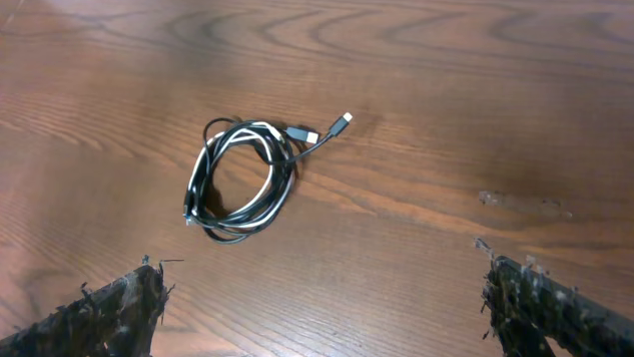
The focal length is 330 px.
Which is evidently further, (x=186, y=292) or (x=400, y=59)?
(x=400, y=59)

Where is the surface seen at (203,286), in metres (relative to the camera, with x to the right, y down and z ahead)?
(-0.136, 0.129, 0.390)

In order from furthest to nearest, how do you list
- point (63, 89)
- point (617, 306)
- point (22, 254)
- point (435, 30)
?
point (63, 89)
point (22, 254)
point (435, 30)
point (617, 306)

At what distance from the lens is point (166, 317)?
0.389m

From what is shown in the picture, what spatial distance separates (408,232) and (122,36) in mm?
631

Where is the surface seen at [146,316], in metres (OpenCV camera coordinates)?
(-0.046, 0.038, 0.088)

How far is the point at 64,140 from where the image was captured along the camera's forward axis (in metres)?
0.555

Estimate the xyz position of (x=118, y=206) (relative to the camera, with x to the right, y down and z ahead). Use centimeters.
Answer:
(-29.0, 4.0, 47.1)

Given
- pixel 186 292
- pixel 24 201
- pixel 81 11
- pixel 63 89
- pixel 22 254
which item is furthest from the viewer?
pixel 81 11

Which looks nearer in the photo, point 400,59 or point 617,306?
point 617,306

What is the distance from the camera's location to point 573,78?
0.351 metres

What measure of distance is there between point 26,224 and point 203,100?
1.143ft

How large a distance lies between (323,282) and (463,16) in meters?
0.375

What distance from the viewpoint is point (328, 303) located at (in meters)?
0.343

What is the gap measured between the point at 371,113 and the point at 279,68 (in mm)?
160

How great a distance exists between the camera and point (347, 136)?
404mm

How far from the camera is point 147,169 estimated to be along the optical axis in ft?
1.569

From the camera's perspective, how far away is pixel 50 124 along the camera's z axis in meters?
0.583

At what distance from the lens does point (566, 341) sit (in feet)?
0.217

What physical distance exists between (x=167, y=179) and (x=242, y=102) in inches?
6.02

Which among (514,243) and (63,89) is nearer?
(514,243)

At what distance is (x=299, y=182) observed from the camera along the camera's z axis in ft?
1.315

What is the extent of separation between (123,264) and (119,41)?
430 millimetres
